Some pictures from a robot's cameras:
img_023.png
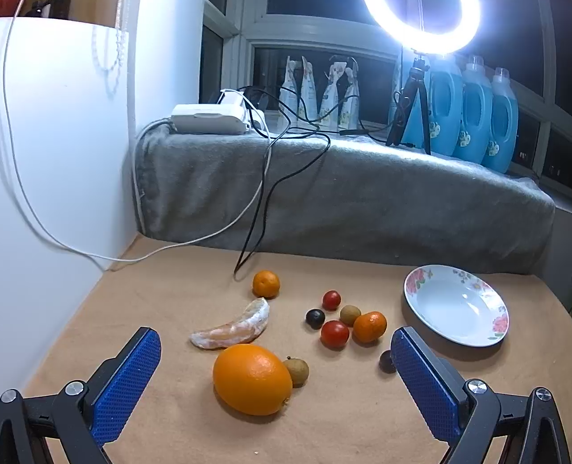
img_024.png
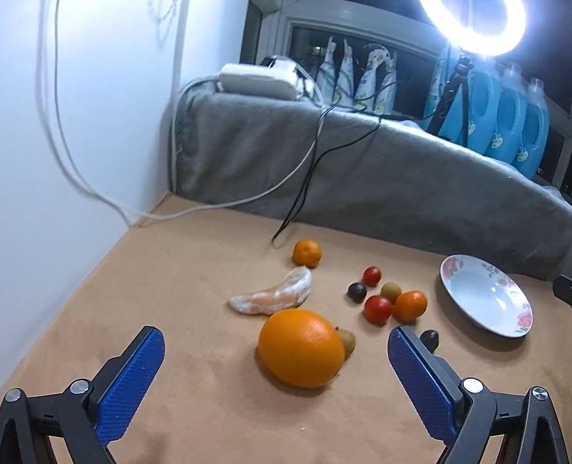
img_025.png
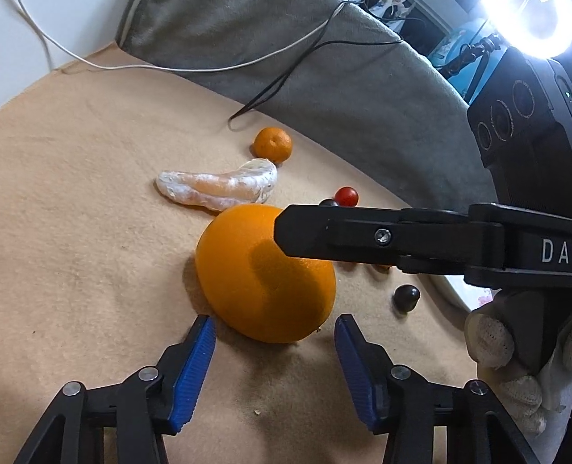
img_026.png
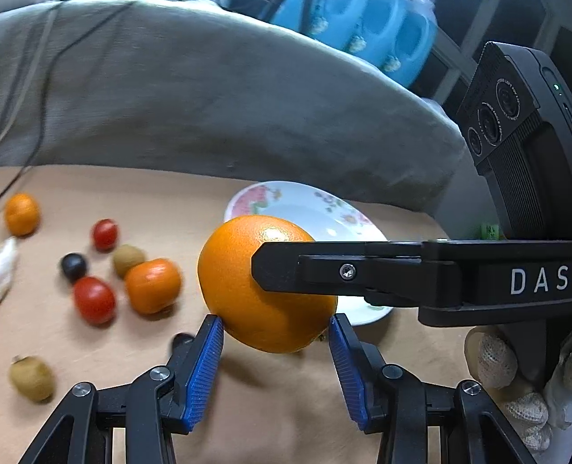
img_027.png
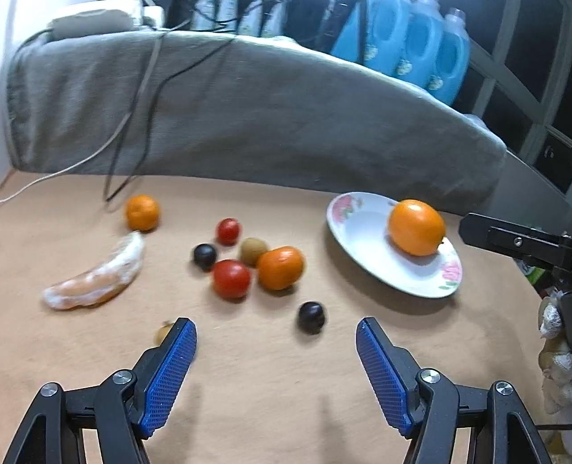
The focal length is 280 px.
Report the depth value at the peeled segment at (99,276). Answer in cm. 17.1
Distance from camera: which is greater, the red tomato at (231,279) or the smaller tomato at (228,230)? smaller tomato
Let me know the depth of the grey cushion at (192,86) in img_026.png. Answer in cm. 23.2
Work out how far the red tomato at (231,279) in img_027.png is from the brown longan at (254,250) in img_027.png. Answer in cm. 4.4
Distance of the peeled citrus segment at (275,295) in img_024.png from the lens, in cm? 27.3
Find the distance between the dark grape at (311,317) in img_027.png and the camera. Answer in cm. 20.1
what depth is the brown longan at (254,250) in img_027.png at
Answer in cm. 24.2
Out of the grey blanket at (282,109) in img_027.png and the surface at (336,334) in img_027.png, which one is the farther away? grey blanket at (282,109) in img_027.png
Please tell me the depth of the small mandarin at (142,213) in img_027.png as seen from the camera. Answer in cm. 23.7
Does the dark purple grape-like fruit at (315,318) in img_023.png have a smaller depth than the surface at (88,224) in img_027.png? no
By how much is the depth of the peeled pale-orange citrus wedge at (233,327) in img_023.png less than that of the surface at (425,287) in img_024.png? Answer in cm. 7.2
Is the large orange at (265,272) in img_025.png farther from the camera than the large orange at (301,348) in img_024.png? no
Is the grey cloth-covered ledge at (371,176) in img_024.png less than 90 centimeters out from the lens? yes
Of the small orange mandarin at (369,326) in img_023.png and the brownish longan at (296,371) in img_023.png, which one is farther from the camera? small orange mandarin
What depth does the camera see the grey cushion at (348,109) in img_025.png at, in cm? 32.1
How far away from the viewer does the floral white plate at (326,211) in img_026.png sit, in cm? 31.3
